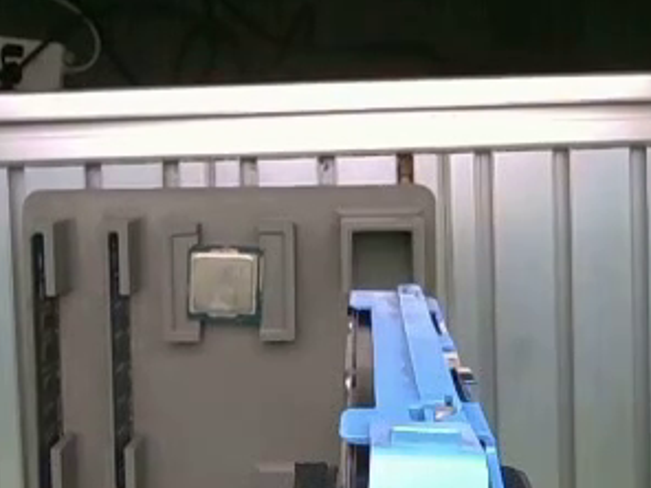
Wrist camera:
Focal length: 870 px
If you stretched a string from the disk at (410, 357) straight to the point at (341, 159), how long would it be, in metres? approx. 0.268m
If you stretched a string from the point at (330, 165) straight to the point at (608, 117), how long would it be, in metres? approx. 0.144m
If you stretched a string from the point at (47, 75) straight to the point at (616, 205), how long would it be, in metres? approx. 1.018m
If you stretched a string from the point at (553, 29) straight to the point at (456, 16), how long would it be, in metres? approx. 0.145m
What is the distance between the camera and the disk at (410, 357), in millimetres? approx. 183mm
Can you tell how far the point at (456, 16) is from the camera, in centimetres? approx. 125.1cm
